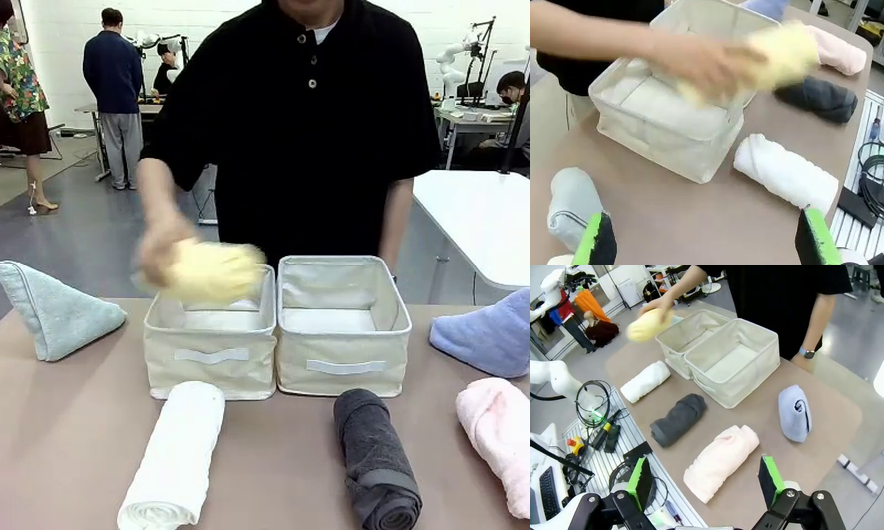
Depth-wise, the pink roll seen at column 840, row 54 or the basket seen at column 670, row 138: which comes first? -> The basket
please estimate depth for the point at column 721, row 200 -> 66.2 cm
Work out how far the point at column 536, row 1 is from the camera's viewpoint. -> 48.2 cm
distance the basket seen at column 670, row 138 and the point at column 610, row 107 -> 13.5 cm
